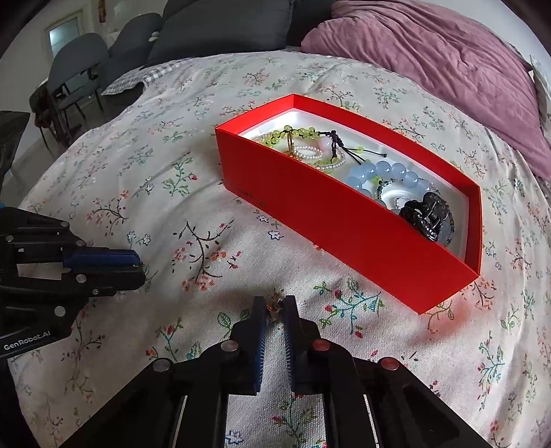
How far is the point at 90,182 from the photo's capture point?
193 mm

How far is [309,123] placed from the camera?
176mm

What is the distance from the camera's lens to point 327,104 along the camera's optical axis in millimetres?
169

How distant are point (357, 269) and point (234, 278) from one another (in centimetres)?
7.6

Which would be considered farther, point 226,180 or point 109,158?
point 109,158

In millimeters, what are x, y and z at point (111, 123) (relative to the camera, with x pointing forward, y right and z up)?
(337, -338, 219)

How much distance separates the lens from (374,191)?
13.2 centimetres

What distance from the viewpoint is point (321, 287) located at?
12.5 cm

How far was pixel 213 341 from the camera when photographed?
106 mm

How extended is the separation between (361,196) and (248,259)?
77 mm

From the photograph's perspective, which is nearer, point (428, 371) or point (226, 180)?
point (428, 371)

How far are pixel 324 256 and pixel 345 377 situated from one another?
86 millimetres

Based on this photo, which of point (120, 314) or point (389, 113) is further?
point (389, 113)

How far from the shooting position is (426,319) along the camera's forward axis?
110 mm

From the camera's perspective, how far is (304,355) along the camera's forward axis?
73 mm

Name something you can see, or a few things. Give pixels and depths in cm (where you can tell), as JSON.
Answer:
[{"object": "purple pillow", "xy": [436, 56]}, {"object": "black hair clip", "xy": [428, 216], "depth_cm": 8.3}, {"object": "green bead bracelet", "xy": [295, 132]}, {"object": "blue bead bracelet", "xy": [383, 172]}, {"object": "red box", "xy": [346, 227], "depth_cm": 11.6}]

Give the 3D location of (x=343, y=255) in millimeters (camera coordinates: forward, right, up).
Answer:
(132, 42, -19)

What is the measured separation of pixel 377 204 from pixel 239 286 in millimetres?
88
